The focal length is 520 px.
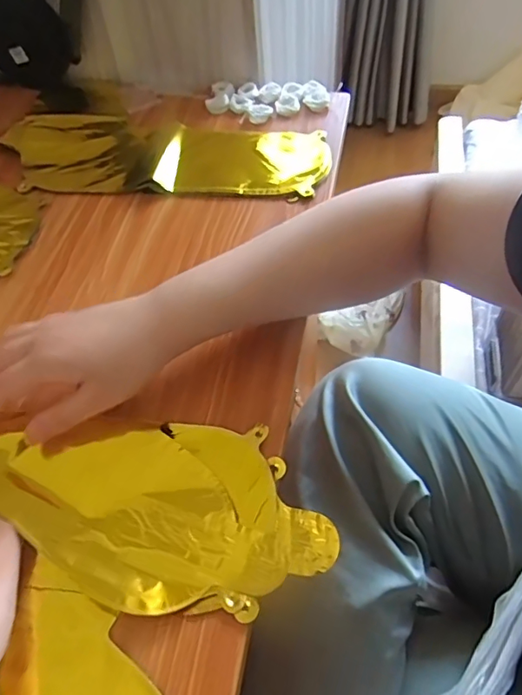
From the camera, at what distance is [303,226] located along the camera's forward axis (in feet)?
1.293

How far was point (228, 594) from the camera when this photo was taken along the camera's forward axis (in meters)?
0.313

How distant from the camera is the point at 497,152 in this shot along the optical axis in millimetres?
1114

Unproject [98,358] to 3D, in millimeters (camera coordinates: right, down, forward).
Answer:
(-113, 8, 360)

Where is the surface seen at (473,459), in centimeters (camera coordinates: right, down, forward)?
(19.4, 10.2, 47.1)

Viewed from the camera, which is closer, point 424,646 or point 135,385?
point 135,385

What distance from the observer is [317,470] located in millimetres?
478

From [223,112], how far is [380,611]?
0.583m

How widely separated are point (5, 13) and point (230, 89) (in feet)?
0.971

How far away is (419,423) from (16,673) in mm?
359

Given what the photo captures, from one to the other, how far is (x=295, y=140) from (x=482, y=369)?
0.452 m

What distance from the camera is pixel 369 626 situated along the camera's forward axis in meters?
0.418

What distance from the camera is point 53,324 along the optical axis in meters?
0.365

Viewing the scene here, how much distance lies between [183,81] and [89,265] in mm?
352

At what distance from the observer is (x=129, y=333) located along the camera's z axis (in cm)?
36.5

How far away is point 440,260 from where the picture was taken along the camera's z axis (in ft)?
1.222

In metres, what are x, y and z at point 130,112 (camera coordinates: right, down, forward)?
(-0.169, -0.304, 0.679)

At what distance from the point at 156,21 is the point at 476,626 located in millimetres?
773

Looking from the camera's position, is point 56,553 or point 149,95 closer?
point 56,553

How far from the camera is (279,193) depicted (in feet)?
1.807

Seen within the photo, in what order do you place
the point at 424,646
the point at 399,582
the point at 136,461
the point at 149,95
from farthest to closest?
the point at 149,95
the point at 424,646
the point at 399,582
the point at 136,461

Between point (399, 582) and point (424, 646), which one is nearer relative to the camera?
point (399, 582)

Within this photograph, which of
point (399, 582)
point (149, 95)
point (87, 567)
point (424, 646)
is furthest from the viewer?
point (149, 95)
